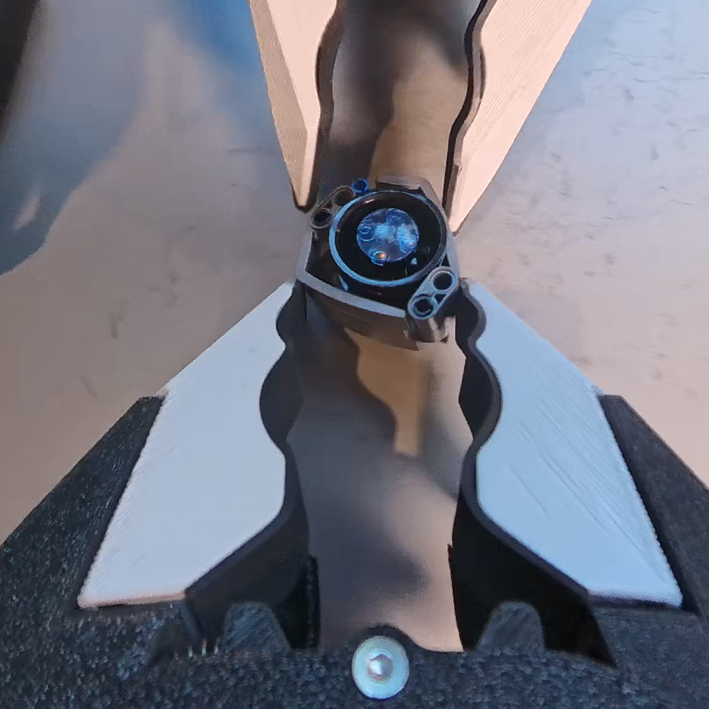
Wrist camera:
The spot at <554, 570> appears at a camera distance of 6.4cm.
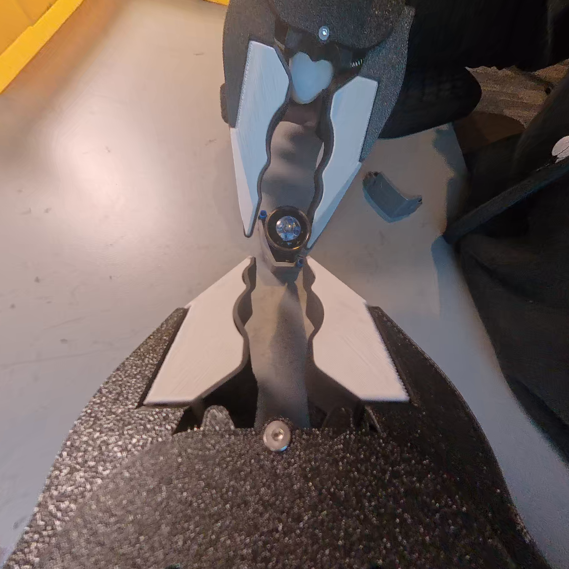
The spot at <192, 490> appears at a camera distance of 4.4cm.
